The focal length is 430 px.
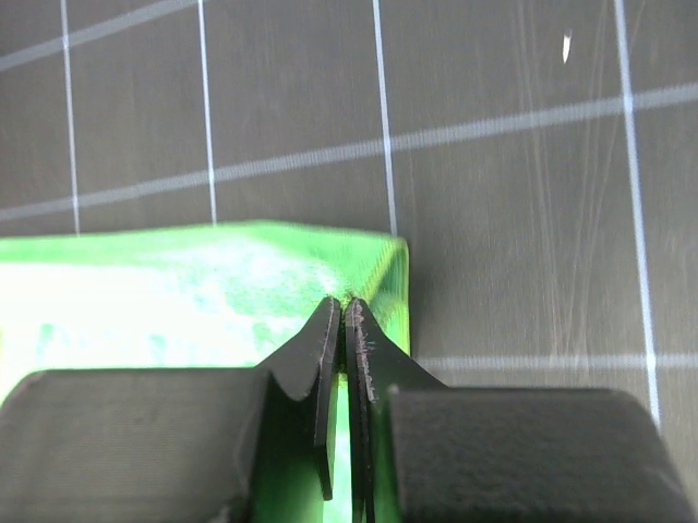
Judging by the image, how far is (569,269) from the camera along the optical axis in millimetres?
184

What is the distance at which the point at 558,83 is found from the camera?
0.609 ft

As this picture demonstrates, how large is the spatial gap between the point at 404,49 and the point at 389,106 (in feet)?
0.092

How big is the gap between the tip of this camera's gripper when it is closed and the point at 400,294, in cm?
6.0

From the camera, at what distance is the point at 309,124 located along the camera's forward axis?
0.738 ft

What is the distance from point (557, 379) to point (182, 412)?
0.190m

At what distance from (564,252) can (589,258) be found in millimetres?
10

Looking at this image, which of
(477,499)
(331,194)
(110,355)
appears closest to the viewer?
(477,499)

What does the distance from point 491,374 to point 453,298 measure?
1.52 inches

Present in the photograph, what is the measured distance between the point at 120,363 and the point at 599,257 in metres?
0.266

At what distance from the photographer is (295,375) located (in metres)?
0.081

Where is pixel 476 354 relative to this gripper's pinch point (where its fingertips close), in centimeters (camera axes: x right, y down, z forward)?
(6.1, 2.5, 4.8)

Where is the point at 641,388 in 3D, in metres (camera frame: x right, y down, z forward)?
(0.121, 0.053, 0.176)

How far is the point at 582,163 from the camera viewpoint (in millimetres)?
183

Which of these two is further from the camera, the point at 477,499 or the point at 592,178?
the point at 592,178

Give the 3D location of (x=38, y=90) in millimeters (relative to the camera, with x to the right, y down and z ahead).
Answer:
(-216, -118, 292)

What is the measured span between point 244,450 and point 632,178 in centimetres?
19.6

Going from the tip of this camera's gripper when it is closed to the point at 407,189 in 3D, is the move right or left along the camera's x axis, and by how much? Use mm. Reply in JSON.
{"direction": "right", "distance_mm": 30}

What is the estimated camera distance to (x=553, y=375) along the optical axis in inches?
7.35

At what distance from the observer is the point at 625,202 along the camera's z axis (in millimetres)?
177

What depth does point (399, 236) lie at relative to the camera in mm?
209

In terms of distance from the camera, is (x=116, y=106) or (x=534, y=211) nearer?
(x=534, y=211)

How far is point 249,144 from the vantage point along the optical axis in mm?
237

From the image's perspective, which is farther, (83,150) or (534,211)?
(83,150)

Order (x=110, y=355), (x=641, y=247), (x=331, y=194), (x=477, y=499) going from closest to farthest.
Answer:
(x=477, y=499), (x=641, y=247), (x=331, y=194), (x=110, y=355)

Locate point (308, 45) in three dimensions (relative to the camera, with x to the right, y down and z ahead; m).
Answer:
(-0.023, -0.115, 0.225)

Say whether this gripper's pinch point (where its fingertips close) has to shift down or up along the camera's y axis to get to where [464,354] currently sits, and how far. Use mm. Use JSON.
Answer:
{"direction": "down", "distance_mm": 26}
